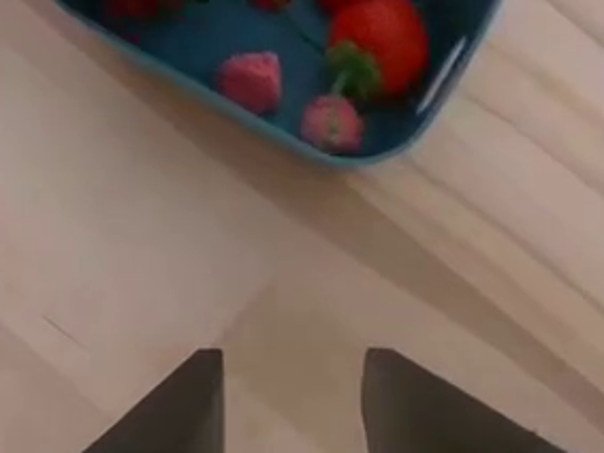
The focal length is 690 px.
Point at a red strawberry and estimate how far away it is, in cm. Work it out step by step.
Position in the image: (378, 35)
Opposite edges: (330, 52), (428, 40)
Span in pixels = √((428 − 330)² + (52 − 40)²) = 99 px
Physical span ≈ 3.8 cm
Depth = focal length × physical span / span in pixels = 690 × 3.8 / 99 = 26.5 cm
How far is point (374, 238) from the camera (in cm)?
29.2
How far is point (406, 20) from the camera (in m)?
0.266
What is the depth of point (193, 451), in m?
0.071
